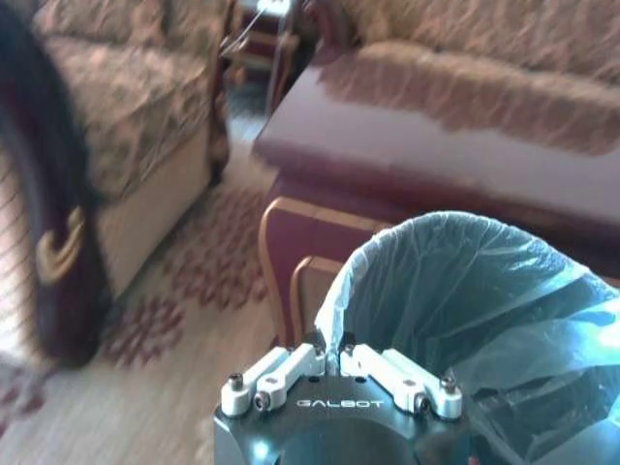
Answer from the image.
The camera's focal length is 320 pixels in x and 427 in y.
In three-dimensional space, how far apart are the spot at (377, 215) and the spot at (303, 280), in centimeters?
They're about 22.4 centimeters apart.
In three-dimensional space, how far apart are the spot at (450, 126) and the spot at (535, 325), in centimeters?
They're about 52.5 centimeters apart.
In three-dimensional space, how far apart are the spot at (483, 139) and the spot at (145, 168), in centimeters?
They're about 83.7 centimeters apart.
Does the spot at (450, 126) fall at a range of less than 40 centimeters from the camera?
no
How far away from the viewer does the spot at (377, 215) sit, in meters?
Approximately 0.630 meters.
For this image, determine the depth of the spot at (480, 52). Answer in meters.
It's 1.975 meters away.
